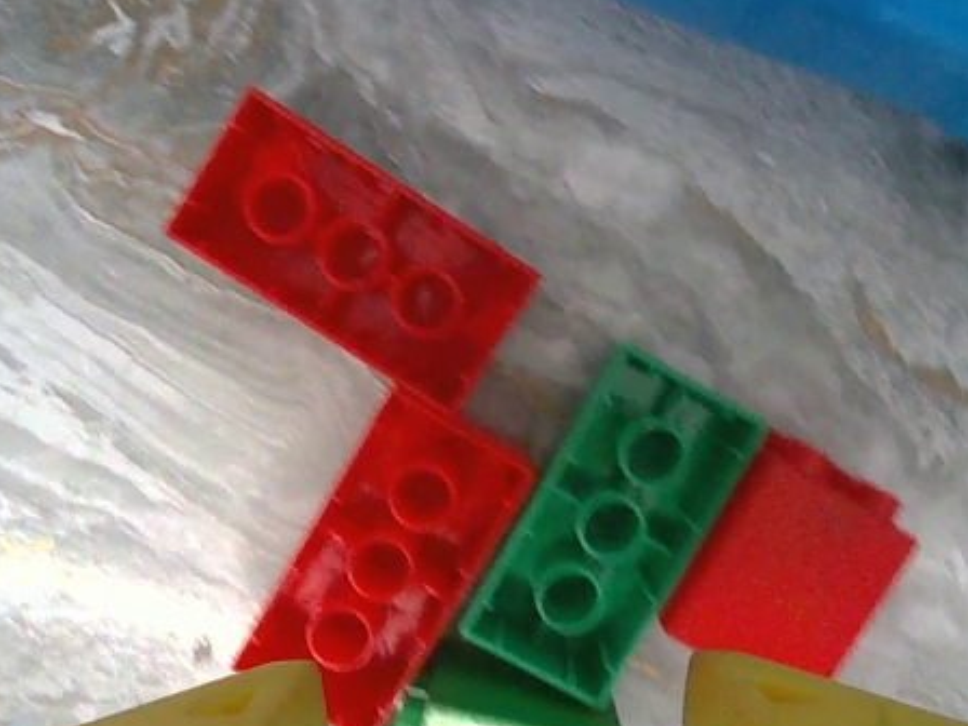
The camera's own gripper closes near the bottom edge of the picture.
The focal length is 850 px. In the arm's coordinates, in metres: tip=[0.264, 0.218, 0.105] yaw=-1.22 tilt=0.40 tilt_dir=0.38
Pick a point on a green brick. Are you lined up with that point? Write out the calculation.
Green brick: pixel (614, 519)
Where the gripper would land: (509, 552)
Gap right in the image ≈ 0.021 m
Gap up in the image ≈ 0.004 m
Image right, in the arm's axes = (cos(yaw), sin(yaw)) = (cos(-1.22), sin(-1.22)) = (0.344, -0.939)
Image up, in the arm's axes = (-sin(yaw), cos(yaw)) = (0.939, 0.344)
Move = gap right · image right + gap up · image up = 0.021 · (0.344, -0.939) + 0.004 · (0.939, 0.344) = (0.011, -0.018) m
Goal = tip + move = (0.264, 0.218) + (0.011, -0.018) = (0.275, 0.200) m
Length of the move = √(0.011² + (-0.018)²) = 0.021 m
Lined up (within 0.02 m)? 0.021 ≥ 0.02, so no
